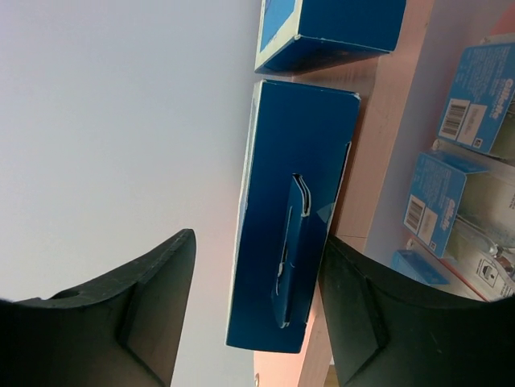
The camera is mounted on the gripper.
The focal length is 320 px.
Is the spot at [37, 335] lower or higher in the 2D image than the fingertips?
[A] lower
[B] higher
A
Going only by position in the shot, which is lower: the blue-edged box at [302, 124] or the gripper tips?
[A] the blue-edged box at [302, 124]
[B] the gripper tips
B
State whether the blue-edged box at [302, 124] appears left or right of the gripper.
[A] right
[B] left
A
